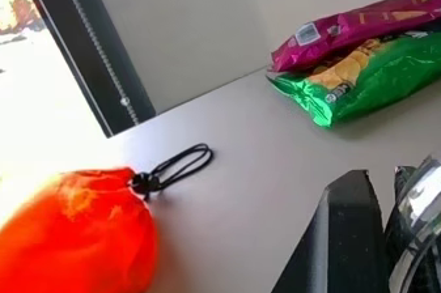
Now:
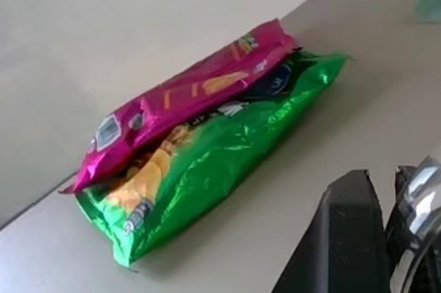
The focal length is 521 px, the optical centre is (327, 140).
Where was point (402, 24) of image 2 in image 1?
out of view
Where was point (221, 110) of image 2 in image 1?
[408, 33]
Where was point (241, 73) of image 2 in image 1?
[423, 12]
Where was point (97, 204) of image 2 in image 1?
[295, 83]
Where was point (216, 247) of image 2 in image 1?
[398, 126]
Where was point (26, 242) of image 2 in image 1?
[225, 105]
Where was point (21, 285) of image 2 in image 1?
[227, 130]
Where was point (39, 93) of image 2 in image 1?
[228, 6]
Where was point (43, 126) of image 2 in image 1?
[223, 33]
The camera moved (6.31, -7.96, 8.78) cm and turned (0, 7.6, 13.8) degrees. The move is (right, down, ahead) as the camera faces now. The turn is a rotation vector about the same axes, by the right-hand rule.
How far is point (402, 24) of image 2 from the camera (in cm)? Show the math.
In image 1: out of view, so can't triangulate
Depth ≈ 44.4 cm
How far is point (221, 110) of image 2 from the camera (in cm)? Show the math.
In image 1: (408, 33)
Lens distortion: small
With the camera's turn undone = (408, 33) rotated by (0, -7.6, -13.8) degrees = (311, 26)
Shift in x = 311 − 221 = 90 px
Pixels from centre = 311 − 327 = -16 px
Depth = (focal length × move right − pixels from centre × move ahead) / shift = (521 × 6.31 − (-16) × 8.78) / 90 = (3287.51 − (-140.48)) / 90 = 3427.99 / 90 = 38.1 cm
